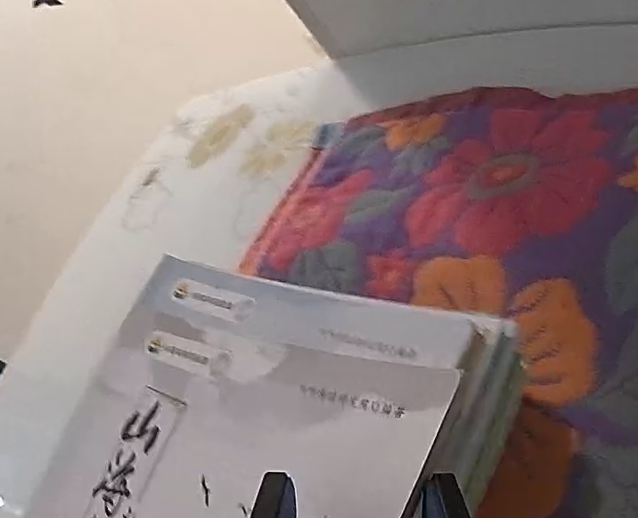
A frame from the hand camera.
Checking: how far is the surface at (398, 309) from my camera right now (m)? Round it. approximately 0.16 meters
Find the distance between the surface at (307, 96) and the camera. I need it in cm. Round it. approximately 47 centimeters
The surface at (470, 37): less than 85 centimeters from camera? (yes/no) yes
